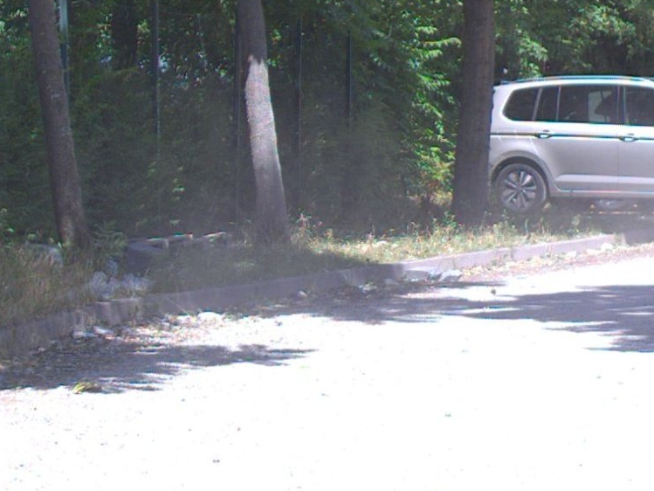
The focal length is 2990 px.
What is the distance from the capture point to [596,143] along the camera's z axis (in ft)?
115

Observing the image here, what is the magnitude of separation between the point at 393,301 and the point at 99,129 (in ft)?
9.73

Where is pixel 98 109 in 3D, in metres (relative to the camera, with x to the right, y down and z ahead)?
(-1.64, -0.97, 21.47)

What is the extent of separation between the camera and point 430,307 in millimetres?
19394

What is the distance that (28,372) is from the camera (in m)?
15.5

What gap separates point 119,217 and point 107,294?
4485mm

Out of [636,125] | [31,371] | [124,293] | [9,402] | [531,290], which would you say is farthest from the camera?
[636,125]

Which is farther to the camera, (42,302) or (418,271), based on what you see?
(418,271)

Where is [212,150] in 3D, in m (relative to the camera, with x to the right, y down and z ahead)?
(-0.95, -0.78, 24.83)

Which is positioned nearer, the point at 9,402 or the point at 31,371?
the point at 9,402

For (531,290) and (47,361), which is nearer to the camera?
(47,361)

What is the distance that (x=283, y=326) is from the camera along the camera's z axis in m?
18.0

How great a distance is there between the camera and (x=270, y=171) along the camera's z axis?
1035 inches

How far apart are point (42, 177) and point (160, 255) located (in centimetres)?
98

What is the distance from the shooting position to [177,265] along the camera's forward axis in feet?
67.3

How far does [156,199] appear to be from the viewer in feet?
74.9

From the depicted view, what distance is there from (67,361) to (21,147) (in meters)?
3.95

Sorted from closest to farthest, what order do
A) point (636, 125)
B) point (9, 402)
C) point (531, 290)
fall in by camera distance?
point (9, 402)
point (531, 290)
point (636, 125)

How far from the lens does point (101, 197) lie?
62.5 ft

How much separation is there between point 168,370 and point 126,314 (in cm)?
252

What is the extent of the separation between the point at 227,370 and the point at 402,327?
8.40 feet

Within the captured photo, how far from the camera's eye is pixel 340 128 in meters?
30.9

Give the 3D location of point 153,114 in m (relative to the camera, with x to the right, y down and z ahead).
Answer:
(-1.34, -1.01, 23.00)
